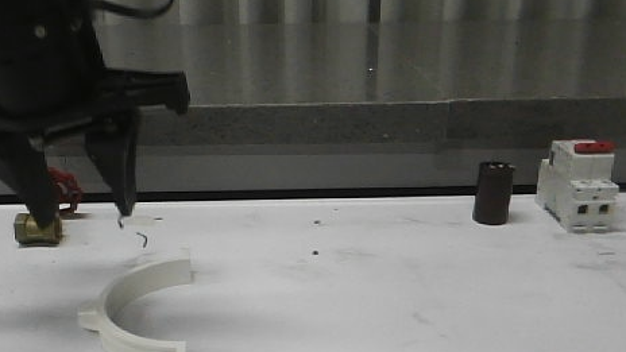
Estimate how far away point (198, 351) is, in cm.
42.1
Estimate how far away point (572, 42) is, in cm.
123.3
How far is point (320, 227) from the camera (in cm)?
60.0
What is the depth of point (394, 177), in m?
0.660
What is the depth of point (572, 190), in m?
0.565
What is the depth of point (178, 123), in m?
0.621
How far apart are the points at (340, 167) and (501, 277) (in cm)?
21.3
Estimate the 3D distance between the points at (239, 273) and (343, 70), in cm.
82.7
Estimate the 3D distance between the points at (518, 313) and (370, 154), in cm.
25.0
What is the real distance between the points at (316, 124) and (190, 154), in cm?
12.6
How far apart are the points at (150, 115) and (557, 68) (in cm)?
96.3
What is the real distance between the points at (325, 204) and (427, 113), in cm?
12.7
